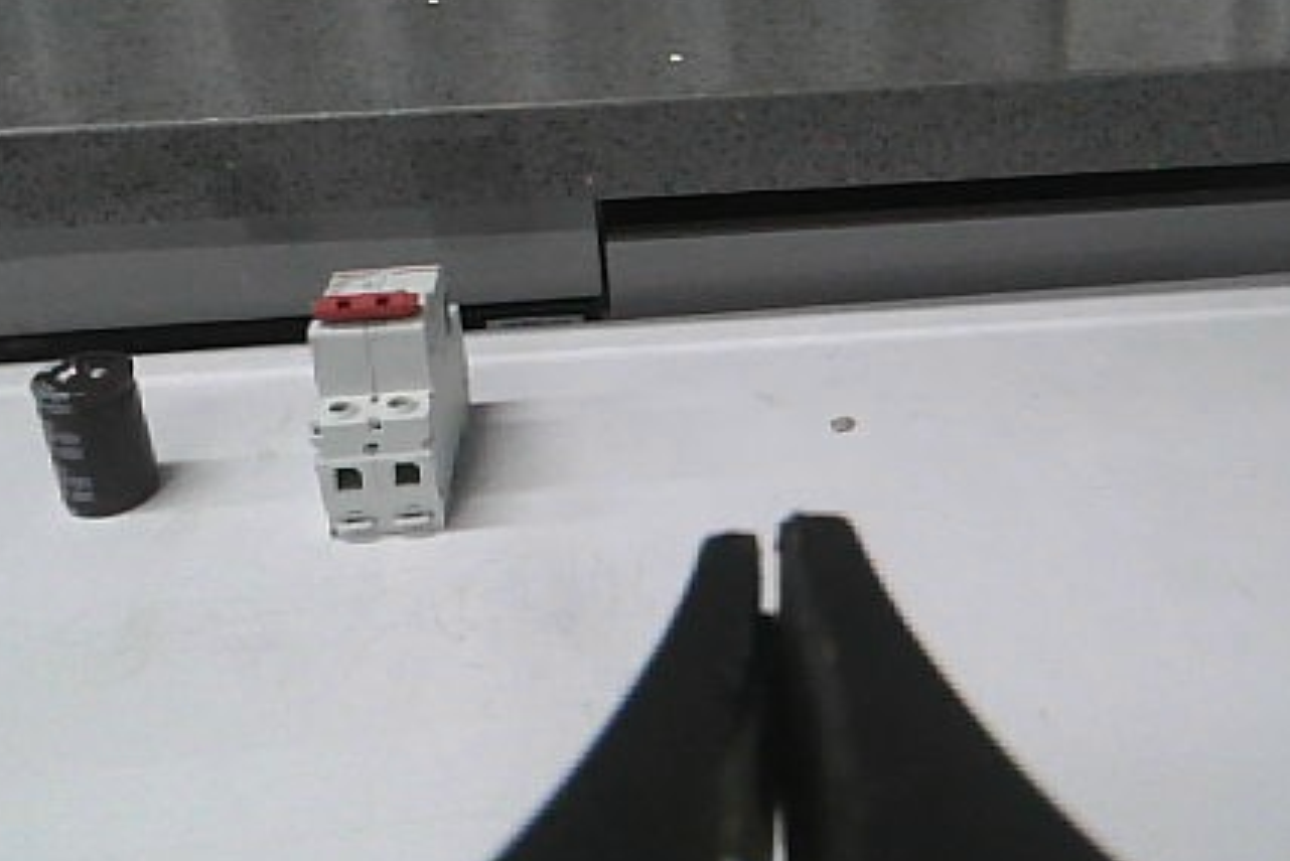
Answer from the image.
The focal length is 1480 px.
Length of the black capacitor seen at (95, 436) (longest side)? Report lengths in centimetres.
5.3 centimetres
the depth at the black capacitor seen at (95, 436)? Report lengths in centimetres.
46.9 centimetres
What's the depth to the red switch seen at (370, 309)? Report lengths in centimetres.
45.2 centimetres
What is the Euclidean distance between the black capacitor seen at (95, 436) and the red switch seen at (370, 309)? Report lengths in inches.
3.9 inches
